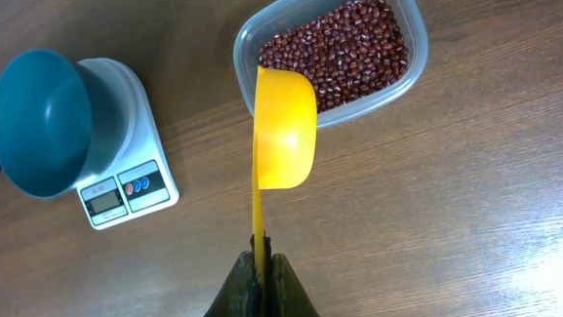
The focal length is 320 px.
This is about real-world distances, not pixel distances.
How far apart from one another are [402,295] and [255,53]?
0.290m

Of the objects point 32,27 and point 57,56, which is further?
point 32,27

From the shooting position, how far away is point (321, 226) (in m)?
0.357

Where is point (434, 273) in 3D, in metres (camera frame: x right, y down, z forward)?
(0.153, 0.115, 0.324)

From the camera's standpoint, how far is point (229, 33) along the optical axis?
379mm

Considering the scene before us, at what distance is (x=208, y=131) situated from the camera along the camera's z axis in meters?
0.394

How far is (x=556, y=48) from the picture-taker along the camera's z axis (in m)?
0.285

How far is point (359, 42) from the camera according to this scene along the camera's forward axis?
291 millimetres

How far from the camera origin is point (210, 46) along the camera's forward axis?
0.388 meters

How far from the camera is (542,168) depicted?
0.963ft

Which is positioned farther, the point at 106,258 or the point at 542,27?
the point at 106,258

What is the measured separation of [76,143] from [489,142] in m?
0.484

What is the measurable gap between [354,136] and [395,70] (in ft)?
0.273

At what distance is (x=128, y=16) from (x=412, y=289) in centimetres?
48.9

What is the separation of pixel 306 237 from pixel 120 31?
0.376m

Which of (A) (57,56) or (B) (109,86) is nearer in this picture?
(A) (57,56)

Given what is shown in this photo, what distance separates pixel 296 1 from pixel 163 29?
215 millimetres

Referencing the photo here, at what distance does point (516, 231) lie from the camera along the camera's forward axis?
0.989ft

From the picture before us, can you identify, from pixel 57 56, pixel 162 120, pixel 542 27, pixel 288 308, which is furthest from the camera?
pixel 162 120

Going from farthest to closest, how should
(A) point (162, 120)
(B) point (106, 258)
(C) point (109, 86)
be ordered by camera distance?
1. (B) point (106, 258)
2. (A) point (162, 120)
3. (C) point (109, 86)

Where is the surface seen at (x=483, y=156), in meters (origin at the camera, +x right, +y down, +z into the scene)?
(0.191, -0.002, 0.306)

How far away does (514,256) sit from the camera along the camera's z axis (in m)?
0.303

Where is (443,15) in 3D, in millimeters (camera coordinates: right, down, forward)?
(157, -140, 310)
